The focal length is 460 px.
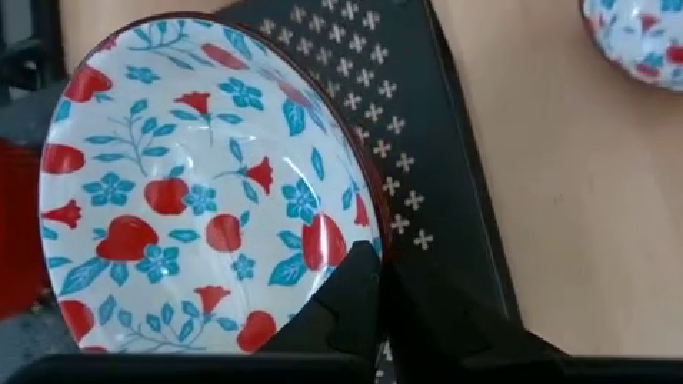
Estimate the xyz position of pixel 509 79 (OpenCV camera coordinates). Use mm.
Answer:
(119, -80, 326)

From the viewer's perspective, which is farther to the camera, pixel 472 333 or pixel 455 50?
pixel 455 50

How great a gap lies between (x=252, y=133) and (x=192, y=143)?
0.85 inches

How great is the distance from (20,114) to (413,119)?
0.24 m

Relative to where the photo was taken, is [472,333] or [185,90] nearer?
[472,333]

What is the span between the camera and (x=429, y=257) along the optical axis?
0.606 feet

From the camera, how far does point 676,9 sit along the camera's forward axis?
284 mm

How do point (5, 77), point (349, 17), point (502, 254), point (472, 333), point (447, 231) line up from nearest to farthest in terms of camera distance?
point (472, 333) < point (447, 231) < point (349, 17) < point (502, 254) < point (5, 77)

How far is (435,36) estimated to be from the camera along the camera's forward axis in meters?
0.19

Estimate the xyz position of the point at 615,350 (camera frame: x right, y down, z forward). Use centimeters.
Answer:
(17.2, 9.9, 29.0)

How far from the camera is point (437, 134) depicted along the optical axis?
187 mm

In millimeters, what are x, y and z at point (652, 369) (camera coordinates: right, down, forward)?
(23, 13, 34)

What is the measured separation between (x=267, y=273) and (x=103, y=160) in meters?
0.06

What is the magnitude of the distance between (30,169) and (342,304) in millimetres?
239

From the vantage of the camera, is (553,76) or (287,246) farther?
(553,76)

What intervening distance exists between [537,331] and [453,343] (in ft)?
0.92

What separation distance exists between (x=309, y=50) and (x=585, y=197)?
20.9 centimetres

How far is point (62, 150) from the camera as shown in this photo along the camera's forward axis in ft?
0.46

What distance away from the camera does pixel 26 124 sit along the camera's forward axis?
0.27 metres

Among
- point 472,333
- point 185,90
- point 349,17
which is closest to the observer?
point 472,333

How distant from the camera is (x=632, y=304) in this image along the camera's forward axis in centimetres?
28.9

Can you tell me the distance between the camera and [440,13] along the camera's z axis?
34.8 centimetres

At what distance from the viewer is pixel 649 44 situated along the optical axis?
0.939 feet
